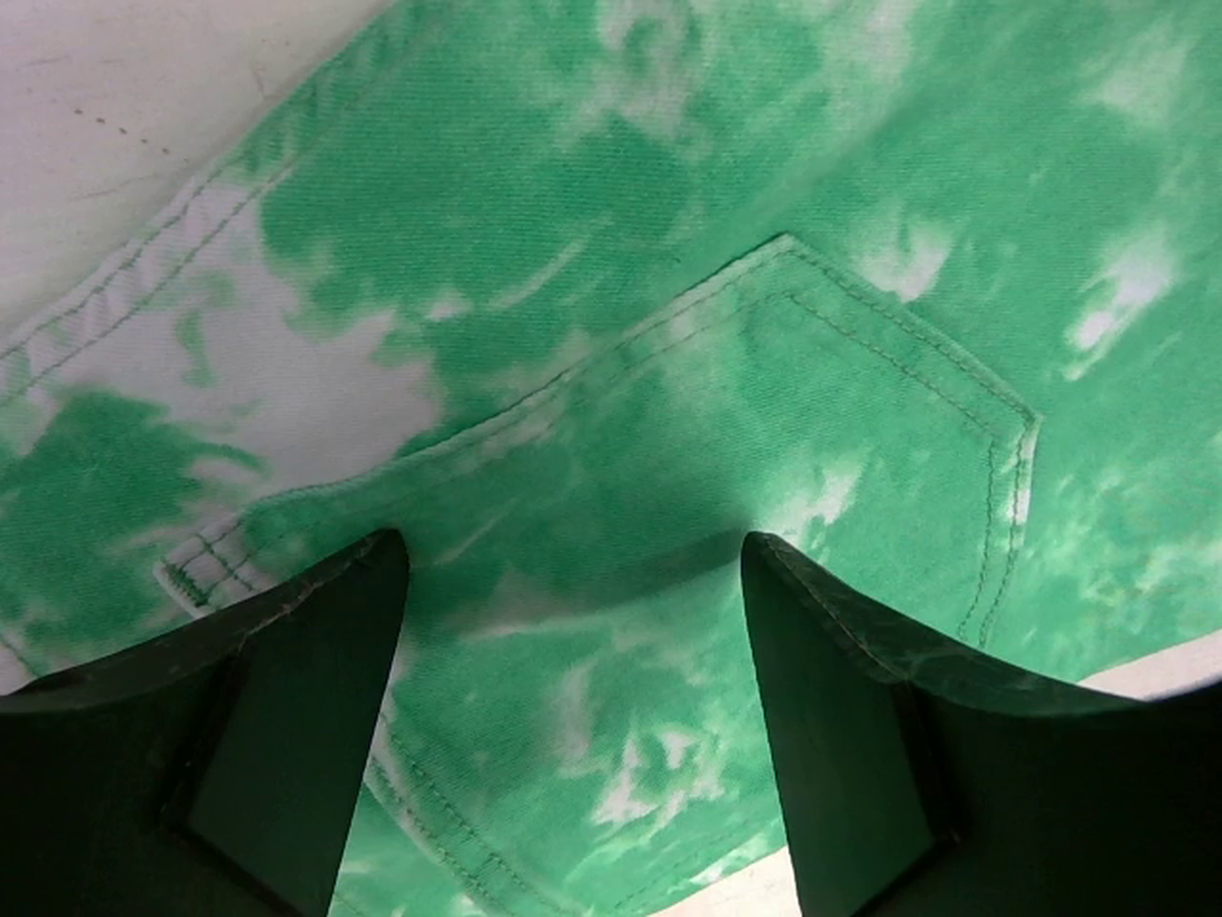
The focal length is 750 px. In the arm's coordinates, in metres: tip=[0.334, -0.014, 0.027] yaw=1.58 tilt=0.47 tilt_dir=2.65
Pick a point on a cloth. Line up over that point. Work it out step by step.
Cloth: at (579, 295)
Going straight down, the gripper lands at: (569, 550)
Offset right in the picture ≈ 0.002 m
Offset up in the picture ≈ 0.051 m
Picture right, in the arm's axes = (cos(yaw), sin(yaw)) = (cos(1.58), sin(1.58)) = (-0.009, 1.000)
Picture up, in the arm's axes = (-sin(yaw), cos(yaw)) = (-1.000, -0.009)
Move = offset right × picture right + offset up × picture up = 0.002 × (-0.009, 1.000) + 0.051 × (-1.000, -0.009) = (-0.051, 0.002) m
New position = tip + move = (0.334, -0.014) + (-0.051, 0.002) = (0.283, -0.012) m
Length of the move = √((-0.051)² + 0.002²) = 0.051 m
Lined up before the move (within 0.02 m)? 0.051 ≥ 0.02, so no
